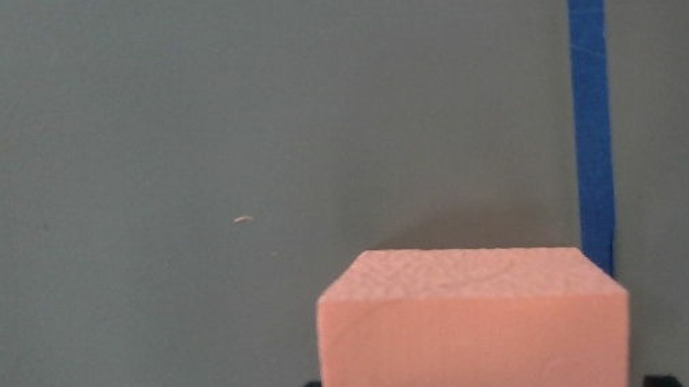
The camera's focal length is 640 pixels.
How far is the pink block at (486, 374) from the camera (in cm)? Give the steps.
Real size ≈ 5.5 cm
Opposite edges: (321, 374), (626, 374)
Size in pixels = 626 - 321 = 305 px
Depth = focal length × real size / size in pixels = 640 × 5.5 / 305 = 11.5 cm
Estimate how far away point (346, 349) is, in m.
0.114
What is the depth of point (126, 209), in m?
0.178
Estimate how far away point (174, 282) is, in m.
0.178
